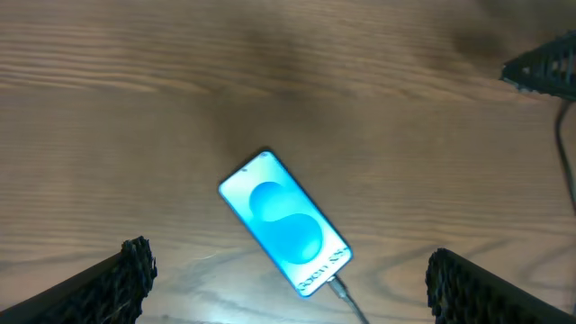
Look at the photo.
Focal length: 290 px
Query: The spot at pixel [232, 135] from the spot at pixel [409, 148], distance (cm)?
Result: Approximately 21.8 centimeters.
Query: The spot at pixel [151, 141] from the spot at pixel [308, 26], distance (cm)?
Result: Approximately 24.1 centimeters.
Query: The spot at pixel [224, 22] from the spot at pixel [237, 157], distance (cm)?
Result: Approximately 17.4 centimeters.
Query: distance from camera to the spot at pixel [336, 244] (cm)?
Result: Approximately 32.7 centimeters.
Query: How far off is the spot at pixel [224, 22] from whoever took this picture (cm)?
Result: Approximately 36.7 centimeters.
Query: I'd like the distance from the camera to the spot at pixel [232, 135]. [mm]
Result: Approximately 344 millimeters.
